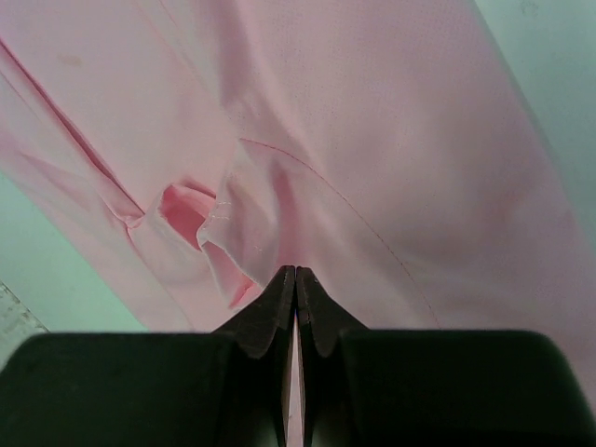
> Locate the pink t-shirt and estimate the distance from the camera (inches).
(391, 140), 5.8 inches
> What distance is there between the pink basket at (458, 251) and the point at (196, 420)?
I don't see any pink basket in this image.
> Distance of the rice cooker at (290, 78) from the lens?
I can't tell, because I don't see any rice cooker.
